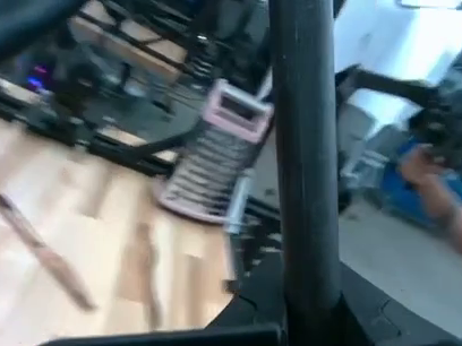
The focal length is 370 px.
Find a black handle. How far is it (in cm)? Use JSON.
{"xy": [304, 287], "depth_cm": 7.7}
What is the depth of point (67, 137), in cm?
70.7
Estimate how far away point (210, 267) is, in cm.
63.7
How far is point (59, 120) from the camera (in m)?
0.695
